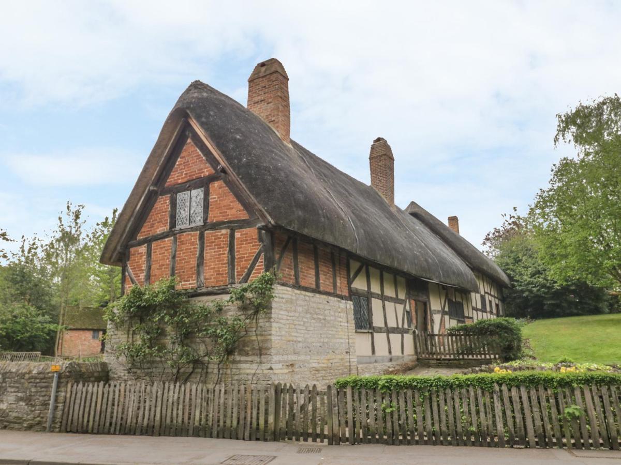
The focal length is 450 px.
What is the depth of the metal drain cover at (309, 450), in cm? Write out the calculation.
Edges: (297, 450), (321, 450)
Real size ≈ 34.9 cm
Apparent size = 321 − 297 = 24 px
Distance from the camera = focal length × real size ÷ apparent size = 450 × 34.9 ÷ 24 = 654.4 cm
